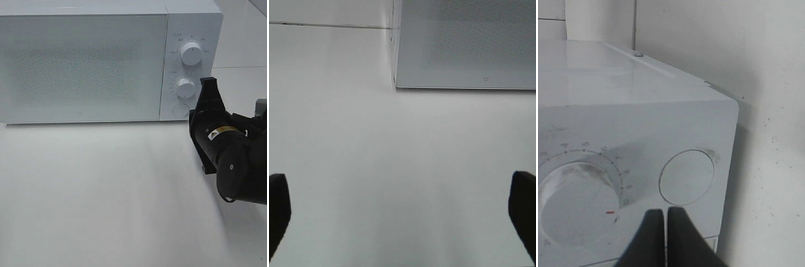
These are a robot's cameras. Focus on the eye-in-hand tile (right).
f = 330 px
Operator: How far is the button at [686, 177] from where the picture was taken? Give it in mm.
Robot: Around 186 mm.
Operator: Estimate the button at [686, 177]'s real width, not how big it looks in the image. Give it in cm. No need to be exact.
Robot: That'd be about 4 cm.
